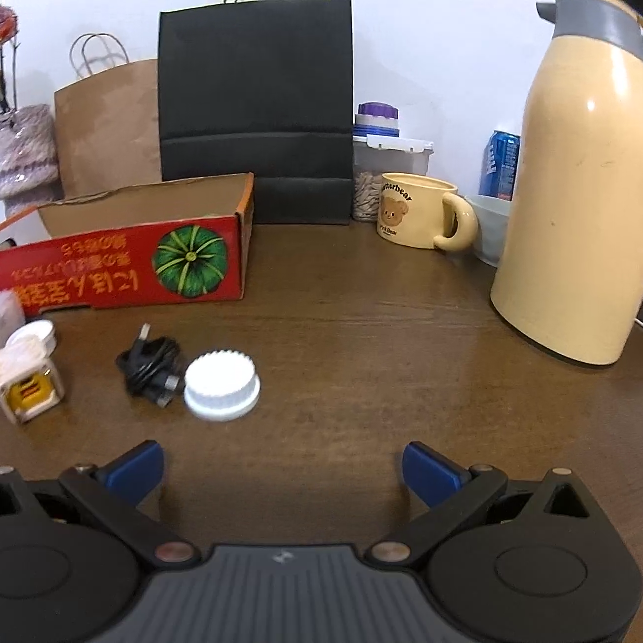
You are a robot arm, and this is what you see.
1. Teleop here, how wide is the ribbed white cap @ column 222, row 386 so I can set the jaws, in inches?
1.6 in
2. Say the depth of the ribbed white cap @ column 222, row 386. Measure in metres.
0.184 m
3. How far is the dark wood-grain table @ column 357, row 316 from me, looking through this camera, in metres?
0.269 m
